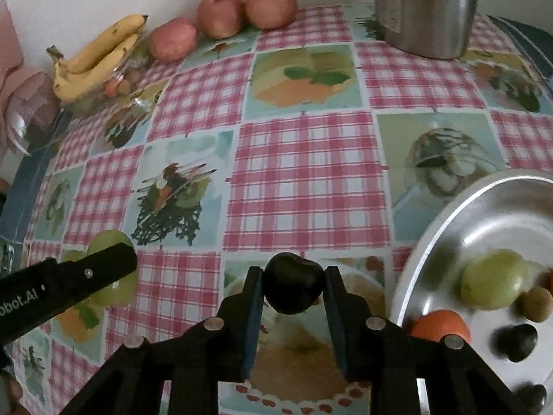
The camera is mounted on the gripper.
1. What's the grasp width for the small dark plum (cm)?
2.7 centimeters.
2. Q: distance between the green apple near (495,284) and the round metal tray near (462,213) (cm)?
5.0 centimeters.
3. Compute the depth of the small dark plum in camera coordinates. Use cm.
11.1 centimeters.
